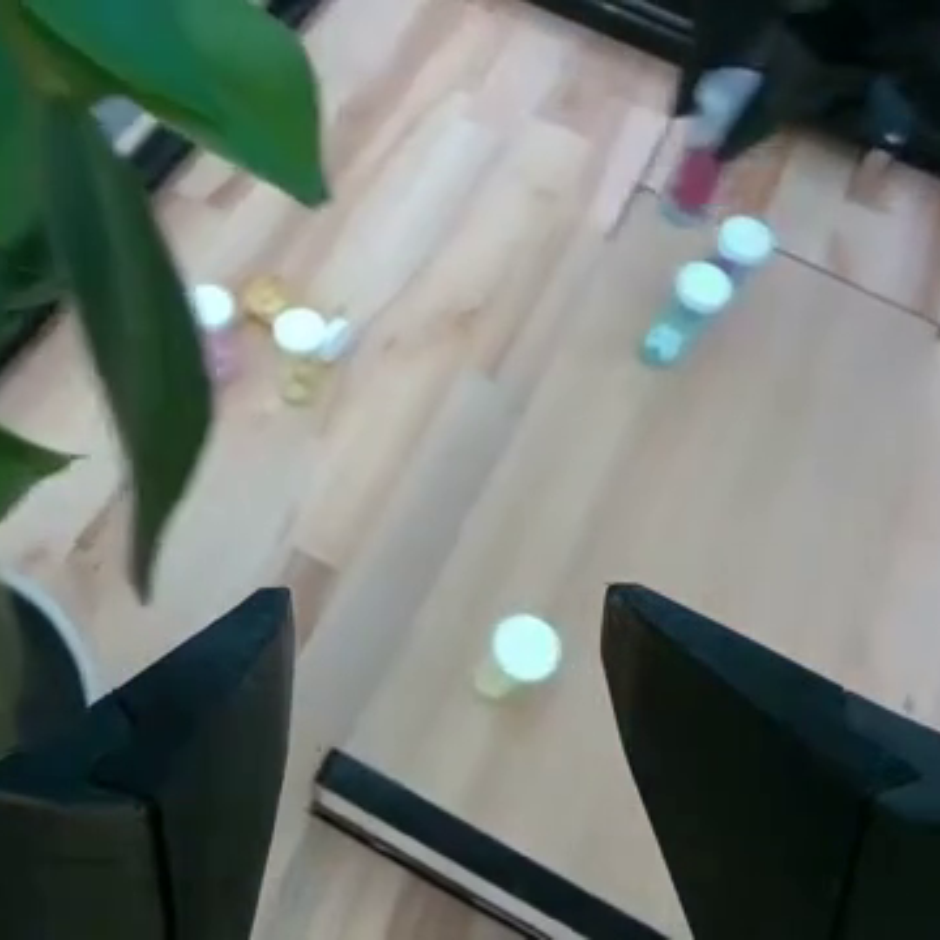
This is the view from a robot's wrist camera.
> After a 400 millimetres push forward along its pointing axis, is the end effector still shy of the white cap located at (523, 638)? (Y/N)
N.
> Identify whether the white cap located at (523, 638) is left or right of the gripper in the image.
Right.
